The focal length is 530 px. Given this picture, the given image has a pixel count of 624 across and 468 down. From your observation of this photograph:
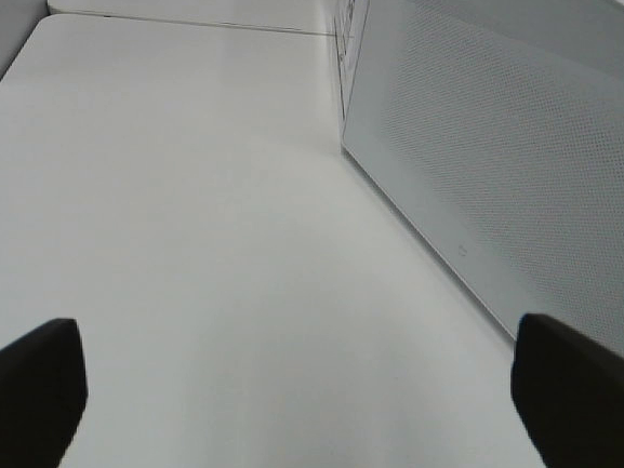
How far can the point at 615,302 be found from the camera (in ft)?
1.044

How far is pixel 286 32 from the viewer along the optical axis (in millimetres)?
674

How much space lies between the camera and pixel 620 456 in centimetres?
8.9

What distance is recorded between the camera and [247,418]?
350mm

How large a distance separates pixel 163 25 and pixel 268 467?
53.9cm

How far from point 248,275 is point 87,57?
352mm

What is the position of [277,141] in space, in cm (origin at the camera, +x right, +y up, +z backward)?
(-3.5, 9.4, -53.6)

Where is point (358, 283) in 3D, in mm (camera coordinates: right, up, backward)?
(37, -40, -431)

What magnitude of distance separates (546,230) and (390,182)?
0.546 feet

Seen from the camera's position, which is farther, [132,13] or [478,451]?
[132,13]

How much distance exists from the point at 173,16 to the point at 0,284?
0.421 m

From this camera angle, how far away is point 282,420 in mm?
351

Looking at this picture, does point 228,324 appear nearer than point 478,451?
No

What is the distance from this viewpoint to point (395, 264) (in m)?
0.449

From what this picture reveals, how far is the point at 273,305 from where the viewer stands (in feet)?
1.341

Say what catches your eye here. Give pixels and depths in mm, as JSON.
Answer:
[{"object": "table", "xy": [195, 251], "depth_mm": 434}]

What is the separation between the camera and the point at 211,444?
1.103 ft
